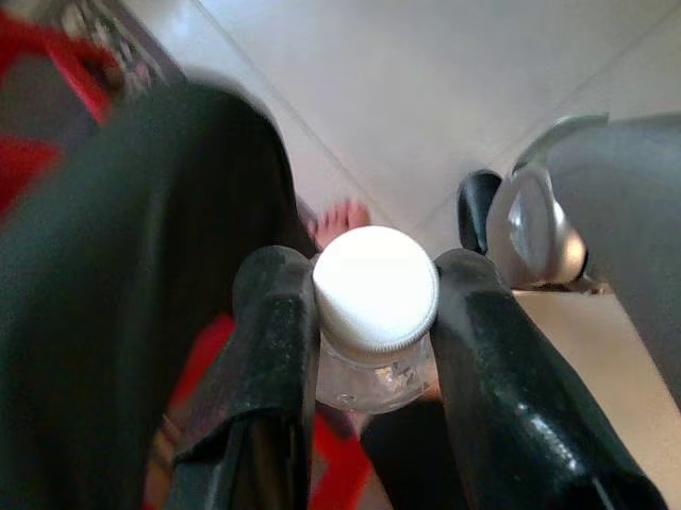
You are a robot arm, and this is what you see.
(1) Which sits further from the lens, the point at (298, 19) or the point at (316, 285)?
Solution: point at (298, 19)
(2) In this picture, how far from the camera is the point at (208, 48)? (Unit: metres) Digits only.
Solution: 0.673
(3) Give me the range from the camera to the point at (346, 222). (Unit: metres) Digits only.
Solution: 0.641
(4) The point at (536, 57) vs the point at (552, 204), which is nearer the lens?
Solution: point at (552, 204)
(5) The point at (633, 18) — depth? (Unit: metres) Digits only.
Solution: 0.547
